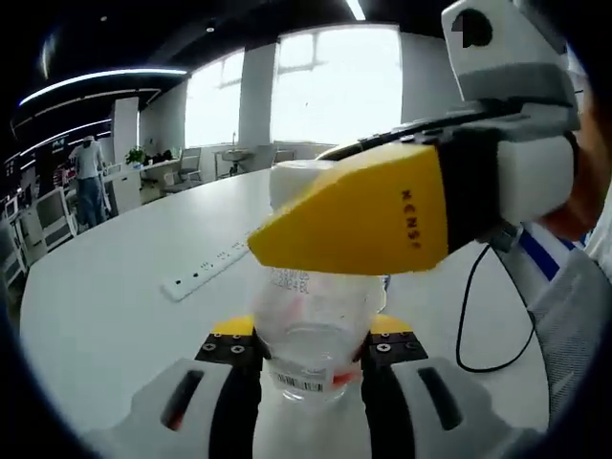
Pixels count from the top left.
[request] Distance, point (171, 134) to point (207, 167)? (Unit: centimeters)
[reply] Around 229.5 centimeters
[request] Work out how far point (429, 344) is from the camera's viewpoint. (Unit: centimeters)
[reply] Around 18.2 centimeters
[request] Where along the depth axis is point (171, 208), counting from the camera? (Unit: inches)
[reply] Around 21.8 inches
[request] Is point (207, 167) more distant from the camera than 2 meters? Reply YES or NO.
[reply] YES
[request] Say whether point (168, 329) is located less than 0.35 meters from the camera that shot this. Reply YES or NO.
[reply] YES
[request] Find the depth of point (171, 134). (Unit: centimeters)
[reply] Around 364.1 centimeters
